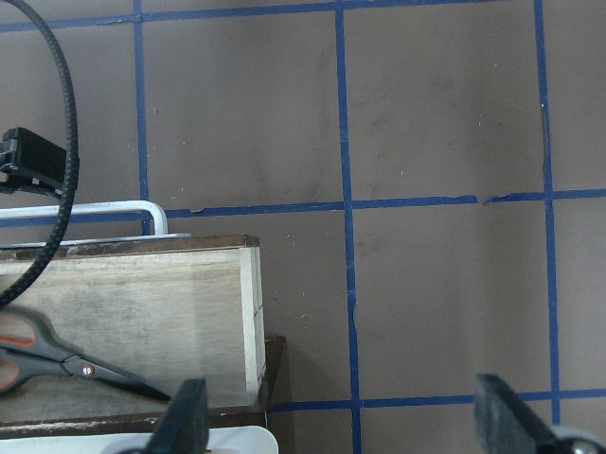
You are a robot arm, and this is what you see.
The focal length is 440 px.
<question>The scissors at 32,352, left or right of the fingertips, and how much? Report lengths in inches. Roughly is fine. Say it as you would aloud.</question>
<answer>Left by nine inches.</answer>
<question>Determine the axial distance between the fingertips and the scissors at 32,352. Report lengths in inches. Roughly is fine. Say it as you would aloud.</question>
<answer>Seven inches.</answer>
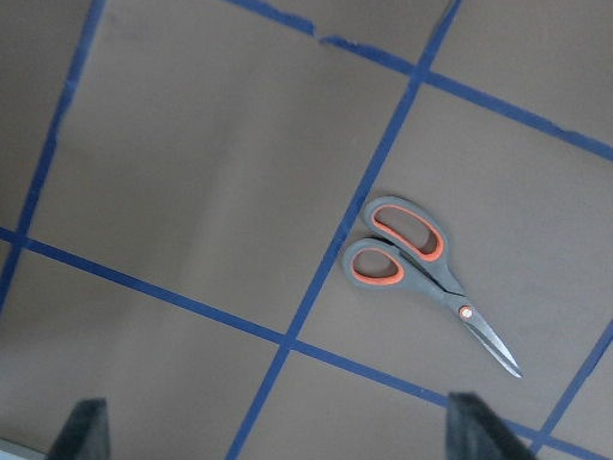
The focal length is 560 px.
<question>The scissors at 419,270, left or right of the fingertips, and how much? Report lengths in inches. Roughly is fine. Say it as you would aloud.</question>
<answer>Right by five inches.</answer>
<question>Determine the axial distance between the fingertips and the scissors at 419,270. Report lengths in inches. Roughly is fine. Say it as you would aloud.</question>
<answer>Eleven inches.</answer>
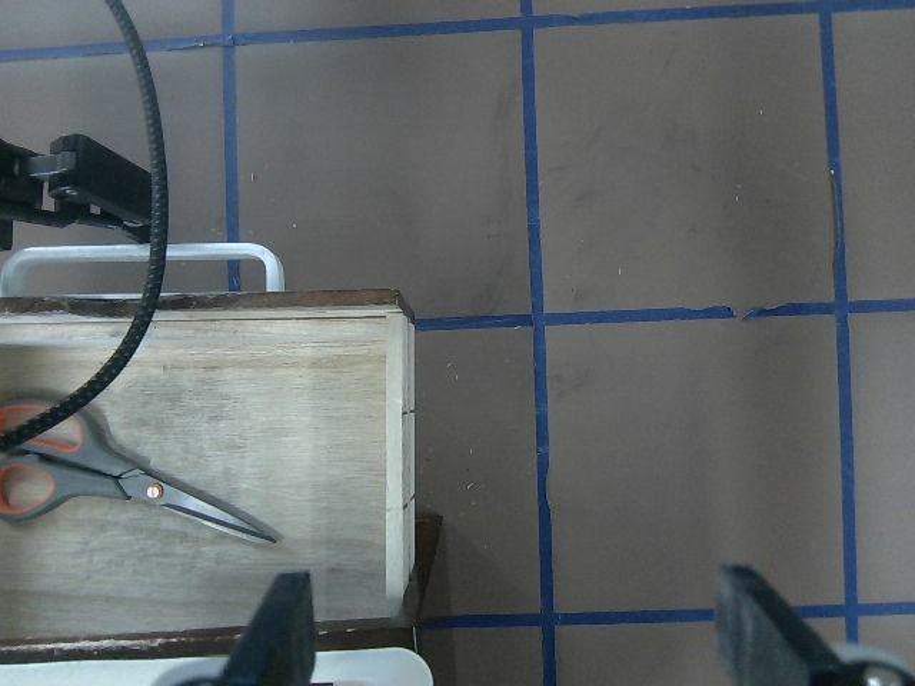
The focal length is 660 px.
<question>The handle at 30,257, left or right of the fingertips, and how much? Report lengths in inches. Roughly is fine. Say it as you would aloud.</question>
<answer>Left by eleven inches.</answer>
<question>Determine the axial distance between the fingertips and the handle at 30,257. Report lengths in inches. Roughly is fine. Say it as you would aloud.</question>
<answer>Ten inches.</answer>
